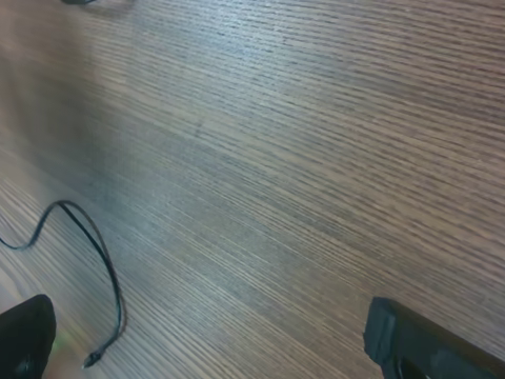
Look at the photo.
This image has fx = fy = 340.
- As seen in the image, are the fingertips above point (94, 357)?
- yes
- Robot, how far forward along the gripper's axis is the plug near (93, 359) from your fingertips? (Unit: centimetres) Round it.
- 15 cm
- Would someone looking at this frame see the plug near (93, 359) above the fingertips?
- no
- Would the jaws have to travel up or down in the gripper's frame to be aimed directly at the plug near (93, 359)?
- down
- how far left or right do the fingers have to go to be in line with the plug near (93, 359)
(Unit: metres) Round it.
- left: 0.11 m
